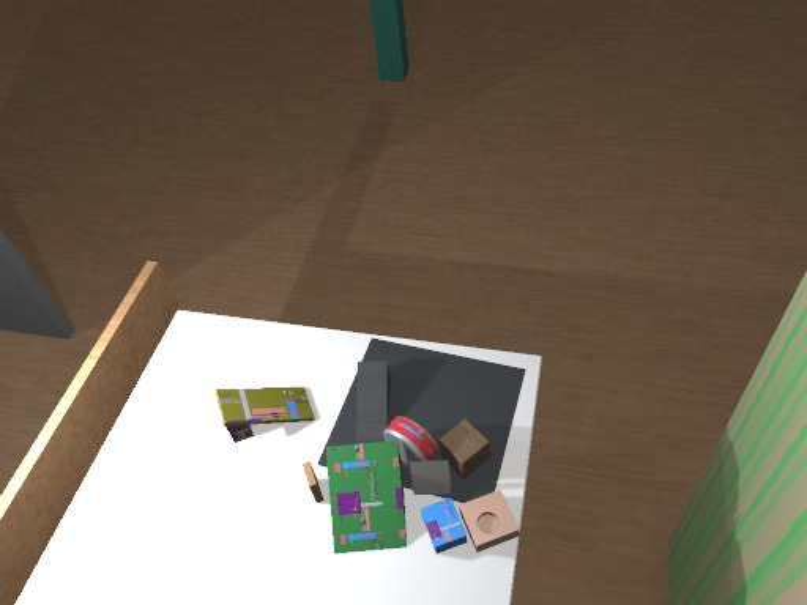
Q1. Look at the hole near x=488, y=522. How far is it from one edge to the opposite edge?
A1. ~32 mm

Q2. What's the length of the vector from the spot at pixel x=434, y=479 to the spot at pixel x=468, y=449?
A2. ~67 mm

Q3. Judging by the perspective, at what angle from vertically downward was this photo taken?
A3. ~40°

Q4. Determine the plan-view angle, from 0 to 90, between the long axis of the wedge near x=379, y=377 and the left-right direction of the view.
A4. ~88°

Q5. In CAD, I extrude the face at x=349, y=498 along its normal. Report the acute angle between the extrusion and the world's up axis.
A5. ~33°

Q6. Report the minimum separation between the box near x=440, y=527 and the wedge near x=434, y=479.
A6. ~17 mm

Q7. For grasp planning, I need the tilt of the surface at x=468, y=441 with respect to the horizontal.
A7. ~0°

